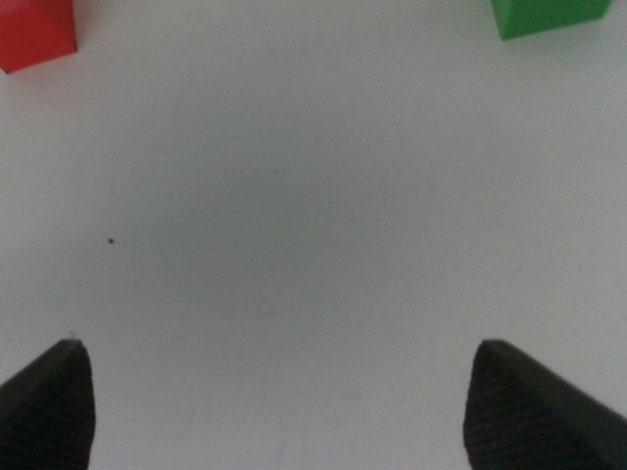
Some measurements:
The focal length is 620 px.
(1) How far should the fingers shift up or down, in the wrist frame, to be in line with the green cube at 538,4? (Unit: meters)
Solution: Estimate: 0.069 m up.
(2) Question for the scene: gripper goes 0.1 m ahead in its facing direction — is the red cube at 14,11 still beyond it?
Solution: yes
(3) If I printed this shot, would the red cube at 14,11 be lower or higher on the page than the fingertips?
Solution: The red cube at 14,11 is higher in the shot.
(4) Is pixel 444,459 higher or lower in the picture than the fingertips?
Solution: Pixel 444,459 is lower in the picture.
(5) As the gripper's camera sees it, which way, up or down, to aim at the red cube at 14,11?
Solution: Go up to aim at the red cube at 14,11.
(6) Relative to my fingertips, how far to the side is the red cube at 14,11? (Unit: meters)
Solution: 0.134 m to the left, roughly.
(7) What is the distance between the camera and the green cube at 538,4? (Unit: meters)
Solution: Close to 0.297 m.
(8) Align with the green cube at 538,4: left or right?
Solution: Right, I think.
